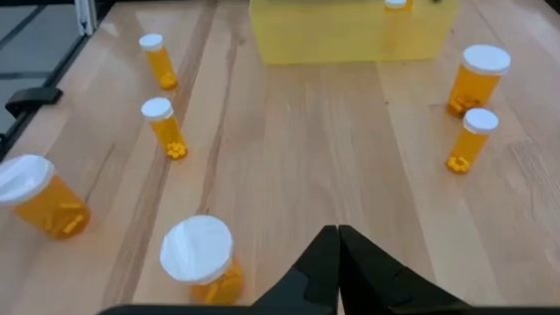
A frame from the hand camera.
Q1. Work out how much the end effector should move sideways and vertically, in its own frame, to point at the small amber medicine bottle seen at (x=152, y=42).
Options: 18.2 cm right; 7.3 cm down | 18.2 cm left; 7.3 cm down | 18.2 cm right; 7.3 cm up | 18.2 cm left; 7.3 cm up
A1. 18.2 cm left; 7.3 cm up

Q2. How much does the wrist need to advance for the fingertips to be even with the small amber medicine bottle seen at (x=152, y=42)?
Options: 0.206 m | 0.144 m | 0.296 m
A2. 0.296 m

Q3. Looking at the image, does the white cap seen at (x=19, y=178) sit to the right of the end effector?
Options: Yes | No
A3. No

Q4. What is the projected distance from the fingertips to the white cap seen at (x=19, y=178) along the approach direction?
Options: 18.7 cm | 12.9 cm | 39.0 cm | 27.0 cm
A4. 12.9 cm

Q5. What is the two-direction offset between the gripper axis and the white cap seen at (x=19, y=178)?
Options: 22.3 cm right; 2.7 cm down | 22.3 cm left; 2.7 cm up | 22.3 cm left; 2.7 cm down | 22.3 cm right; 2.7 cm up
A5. 22.3 cm left; 2.7 cm down

